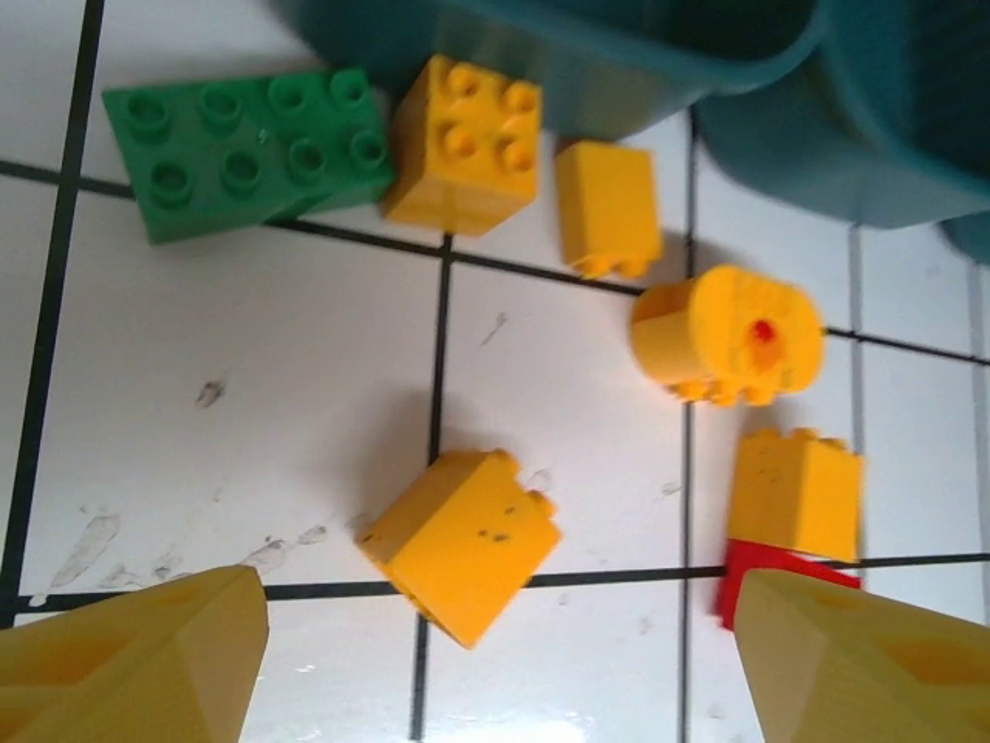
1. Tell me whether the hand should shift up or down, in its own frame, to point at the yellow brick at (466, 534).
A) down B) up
A)
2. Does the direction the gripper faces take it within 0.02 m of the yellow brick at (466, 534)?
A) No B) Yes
A)
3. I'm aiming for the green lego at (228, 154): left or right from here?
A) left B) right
A)
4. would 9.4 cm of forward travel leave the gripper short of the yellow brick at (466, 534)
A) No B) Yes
A)
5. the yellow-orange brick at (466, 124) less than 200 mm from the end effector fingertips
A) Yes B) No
A)
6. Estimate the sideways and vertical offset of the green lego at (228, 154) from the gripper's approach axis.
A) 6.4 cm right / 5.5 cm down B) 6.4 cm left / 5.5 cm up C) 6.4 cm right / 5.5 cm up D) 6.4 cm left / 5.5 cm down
B)
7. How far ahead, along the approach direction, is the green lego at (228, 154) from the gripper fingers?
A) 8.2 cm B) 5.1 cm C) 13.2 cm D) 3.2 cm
A)
